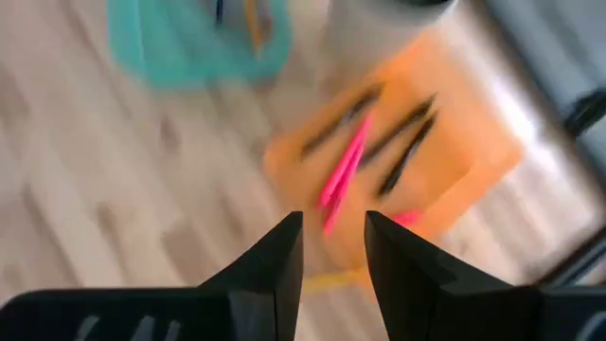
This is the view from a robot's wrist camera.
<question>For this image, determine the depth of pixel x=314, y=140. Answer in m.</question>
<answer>0.422 metres</answer>
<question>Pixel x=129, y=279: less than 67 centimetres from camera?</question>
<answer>yes</answer>
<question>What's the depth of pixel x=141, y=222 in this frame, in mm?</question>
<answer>366 millimetres</answer>
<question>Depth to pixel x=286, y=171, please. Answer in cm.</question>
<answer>40.7 centimetres</answer>
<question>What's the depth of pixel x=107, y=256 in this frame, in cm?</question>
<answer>35.2 centimetres</answer>
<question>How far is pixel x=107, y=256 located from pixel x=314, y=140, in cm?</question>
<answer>28.8 centimetres</answer>
